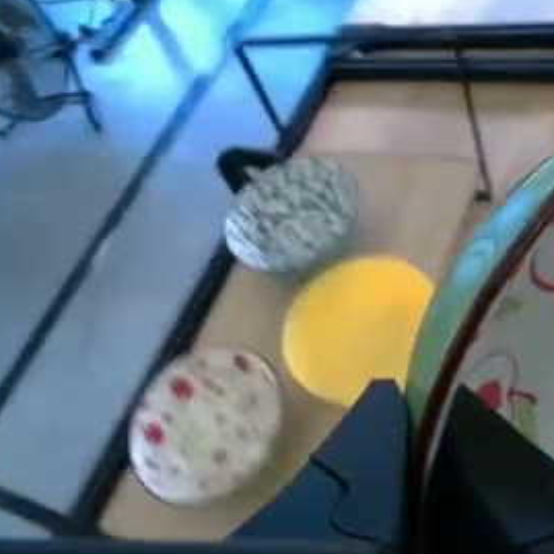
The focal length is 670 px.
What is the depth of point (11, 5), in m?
2.63
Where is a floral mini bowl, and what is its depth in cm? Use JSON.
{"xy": [206, 421], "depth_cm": 51.1}
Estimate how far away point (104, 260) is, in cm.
213.4
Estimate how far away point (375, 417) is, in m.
0.09
